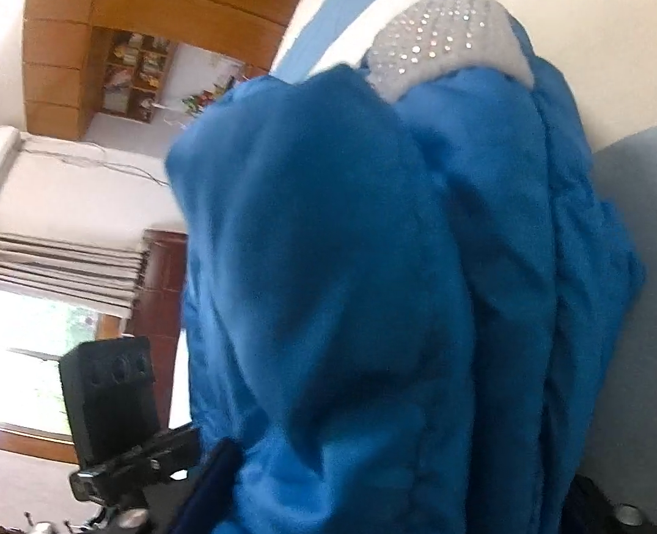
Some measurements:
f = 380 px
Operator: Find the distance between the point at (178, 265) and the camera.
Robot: Around 257.1cm.
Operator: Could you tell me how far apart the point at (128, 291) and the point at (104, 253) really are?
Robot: Around 34.3cm.
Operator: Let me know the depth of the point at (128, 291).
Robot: Around 234.8cm.
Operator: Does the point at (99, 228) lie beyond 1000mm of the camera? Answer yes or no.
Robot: Yes.
